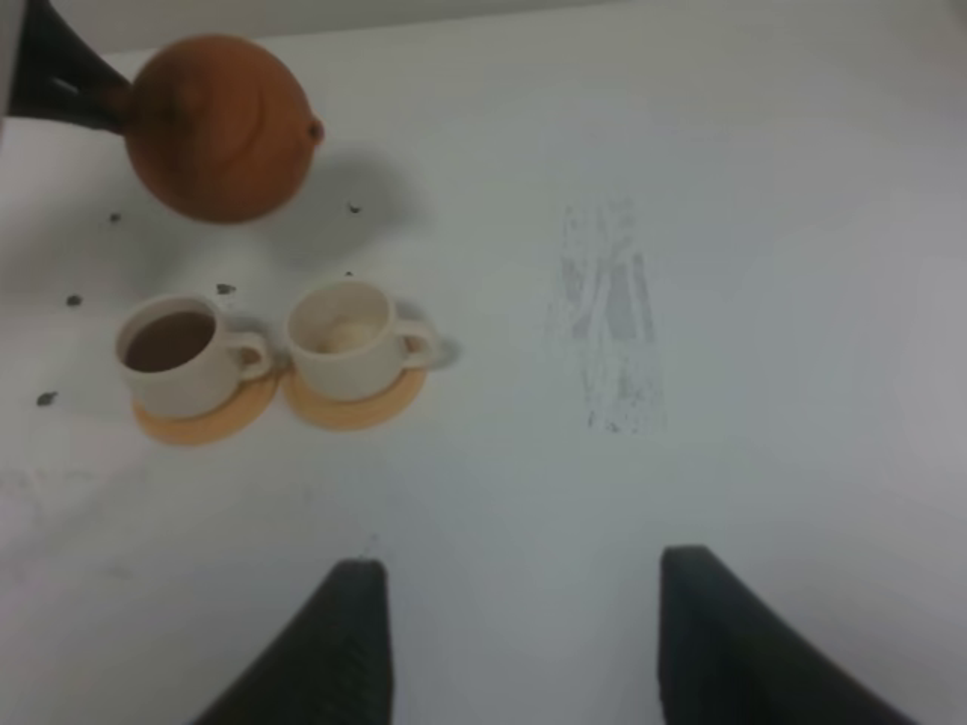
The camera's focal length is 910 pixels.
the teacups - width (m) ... 0.038
